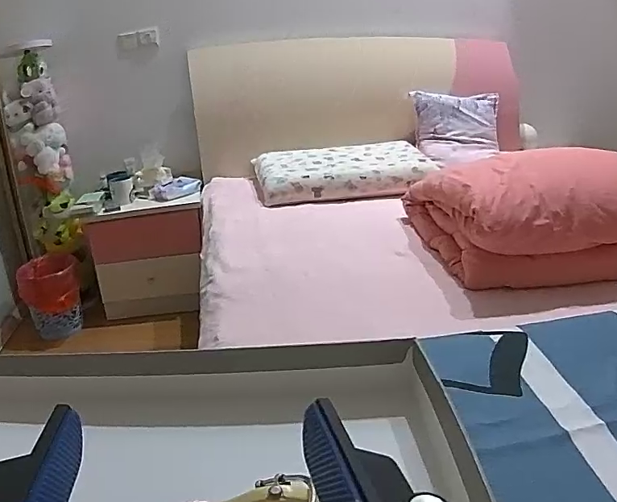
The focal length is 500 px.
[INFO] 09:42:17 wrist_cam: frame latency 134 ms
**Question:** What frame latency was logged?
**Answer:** 134 ms

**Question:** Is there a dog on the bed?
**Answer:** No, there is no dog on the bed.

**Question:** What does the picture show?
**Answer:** A bedroom with a bed, a nightstand and a stack of plush toys, seen past two gripper fingers over an open box-like tray.

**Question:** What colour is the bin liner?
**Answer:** Red

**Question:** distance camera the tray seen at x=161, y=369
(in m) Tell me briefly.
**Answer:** Its depth is about 0.27 m.

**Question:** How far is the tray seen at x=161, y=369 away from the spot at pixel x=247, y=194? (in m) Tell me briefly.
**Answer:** Straight line: 1.61 m.

